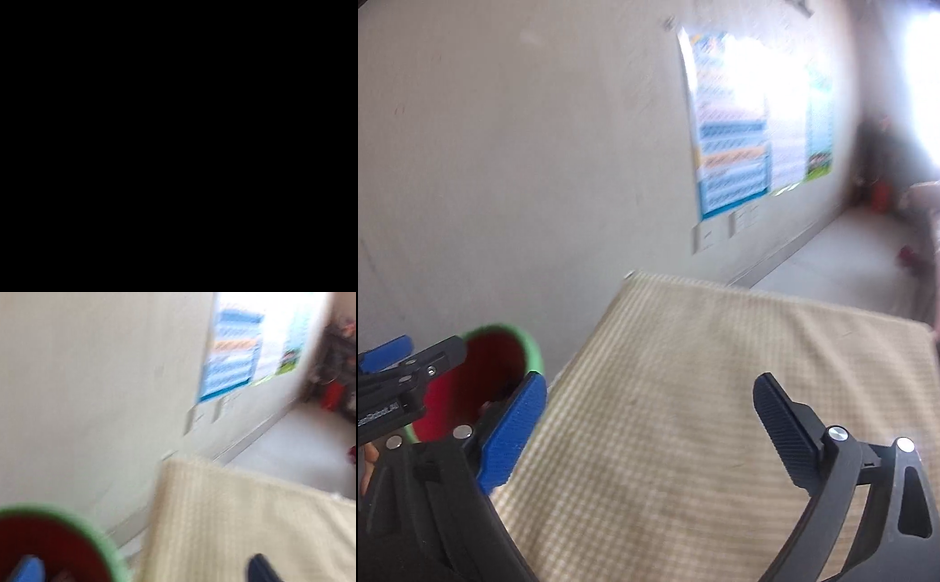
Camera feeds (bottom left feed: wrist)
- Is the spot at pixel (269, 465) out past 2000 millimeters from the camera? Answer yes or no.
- no
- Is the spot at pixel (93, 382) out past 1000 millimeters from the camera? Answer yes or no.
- no
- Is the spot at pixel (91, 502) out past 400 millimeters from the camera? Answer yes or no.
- yes
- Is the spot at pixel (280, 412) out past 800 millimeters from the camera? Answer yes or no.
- yes
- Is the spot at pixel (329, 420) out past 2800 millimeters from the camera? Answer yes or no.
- no
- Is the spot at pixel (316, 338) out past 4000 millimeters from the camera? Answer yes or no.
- no
